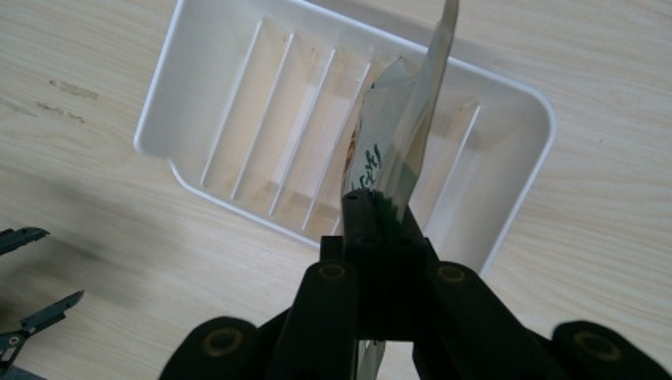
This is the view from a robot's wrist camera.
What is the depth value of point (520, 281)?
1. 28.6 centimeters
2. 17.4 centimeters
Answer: 1
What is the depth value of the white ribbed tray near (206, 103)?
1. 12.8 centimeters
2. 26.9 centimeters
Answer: 2
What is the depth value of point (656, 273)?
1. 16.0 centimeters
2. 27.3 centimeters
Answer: 2
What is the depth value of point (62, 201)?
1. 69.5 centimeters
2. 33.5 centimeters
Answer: 2
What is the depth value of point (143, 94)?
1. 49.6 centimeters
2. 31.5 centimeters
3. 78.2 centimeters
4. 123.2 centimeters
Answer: 2
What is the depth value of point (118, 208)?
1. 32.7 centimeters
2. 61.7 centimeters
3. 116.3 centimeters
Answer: 1
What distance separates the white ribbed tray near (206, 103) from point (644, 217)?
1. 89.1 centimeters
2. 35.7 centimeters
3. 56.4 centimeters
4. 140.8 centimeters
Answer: 2
